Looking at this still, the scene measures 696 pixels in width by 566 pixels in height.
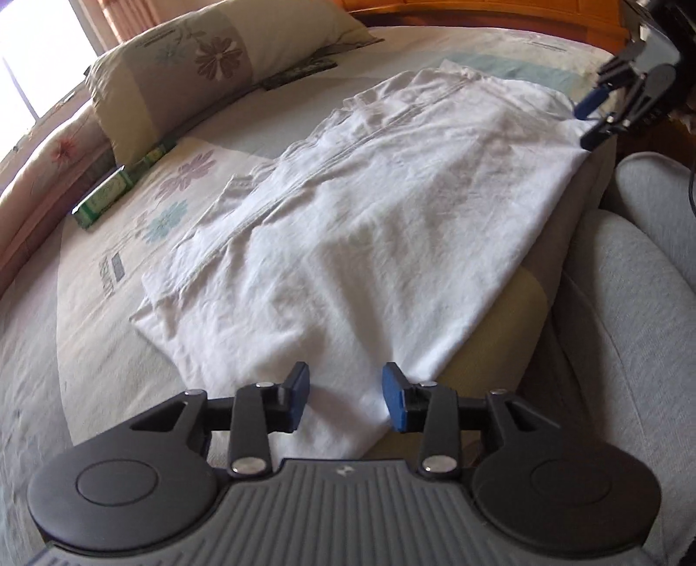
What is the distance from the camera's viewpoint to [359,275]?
19.3 cm

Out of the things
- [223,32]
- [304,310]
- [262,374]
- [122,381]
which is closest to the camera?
[262,374]

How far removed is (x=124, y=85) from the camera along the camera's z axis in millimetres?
431

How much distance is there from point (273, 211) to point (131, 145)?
483 millimetres

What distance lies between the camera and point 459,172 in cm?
22.2

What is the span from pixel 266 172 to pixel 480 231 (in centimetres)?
22.0

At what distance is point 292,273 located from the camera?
7.90 inches

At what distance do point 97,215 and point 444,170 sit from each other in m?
0.564

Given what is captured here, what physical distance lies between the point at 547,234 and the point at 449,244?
7.2 cm

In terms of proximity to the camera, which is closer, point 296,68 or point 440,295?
point 440,295

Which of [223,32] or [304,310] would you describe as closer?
[304,310]

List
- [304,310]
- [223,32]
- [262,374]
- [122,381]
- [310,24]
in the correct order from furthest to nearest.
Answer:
[310,24] > [223,32] > [122,381] > [304,310] > [262,374]

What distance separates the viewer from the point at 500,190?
0.682ft

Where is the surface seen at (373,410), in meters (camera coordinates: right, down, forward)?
(0.013, 0.055, 0.147)

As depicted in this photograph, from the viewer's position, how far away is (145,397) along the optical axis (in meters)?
0.192

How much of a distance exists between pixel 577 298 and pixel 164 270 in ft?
1.086

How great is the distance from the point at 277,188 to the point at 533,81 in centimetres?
36.9

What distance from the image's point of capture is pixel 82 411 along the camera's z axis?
200mm

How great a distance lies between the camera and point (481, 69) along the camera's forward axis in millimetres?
360

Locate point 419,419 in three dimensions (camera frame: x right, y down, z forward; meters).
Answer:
(0.024, 0.040, 0.096)

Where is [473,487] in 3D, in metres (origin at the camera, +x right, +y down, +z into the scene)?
(0.024, 0.037, 0.051)

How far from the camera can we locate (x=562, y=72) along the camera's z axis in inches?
12.35

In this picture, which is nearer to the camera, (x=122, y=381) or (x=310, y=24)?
(x=122, y=381)
